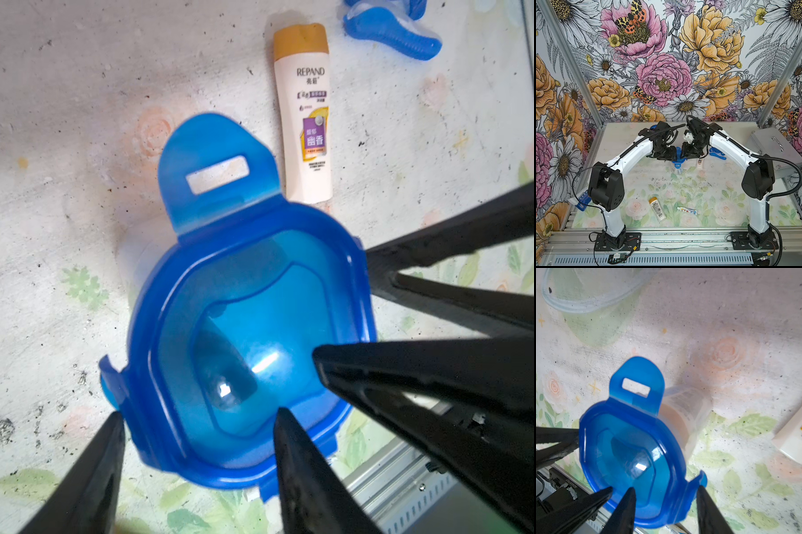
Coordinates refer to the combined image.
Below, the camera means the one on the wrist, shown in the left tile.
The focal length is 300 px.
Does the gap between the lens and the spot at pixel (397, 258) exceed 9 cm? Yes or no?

yes

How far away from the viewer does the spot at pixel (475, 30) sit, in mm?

351 mm

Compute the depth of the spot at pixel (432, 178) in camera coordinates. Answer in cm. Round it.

36 cm

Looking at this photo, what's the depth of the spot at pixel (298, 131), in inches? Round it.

9 in

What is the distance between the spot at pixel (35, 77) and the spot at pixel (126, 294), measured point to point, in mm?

141 mm

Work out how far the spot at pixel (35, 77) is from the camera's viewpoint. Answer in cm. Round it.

15 cm

